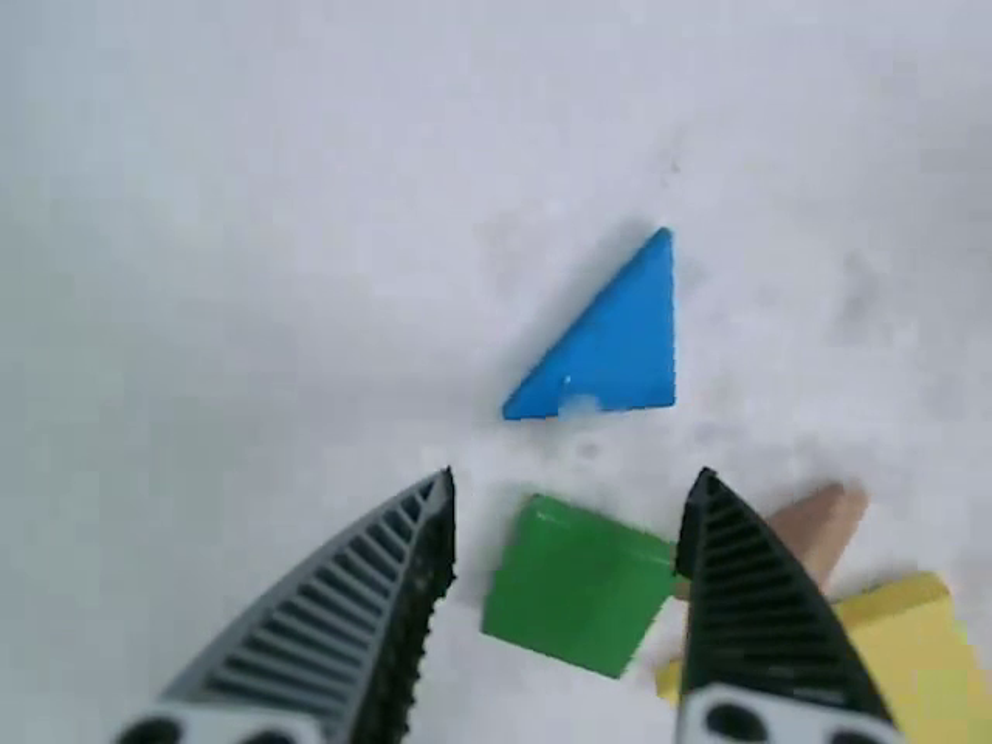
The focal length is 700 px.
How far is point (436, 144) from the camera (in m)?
0.122
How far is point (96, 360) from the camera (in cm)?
13.9
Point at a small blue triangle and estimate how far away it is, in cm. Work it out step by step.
Position in the image: (611, 349)
Edges: (578, 316), (675, 402)
Apparent size = sqrt((675 - 578)^2 + (402 - 316)^2) = 130 px
Physical size: about 2.5 cm
Distance = focal length * physical size / apparent size = 700 * 2.5 / 130 = 13.5 cm
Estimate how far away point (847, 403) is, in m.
0.140
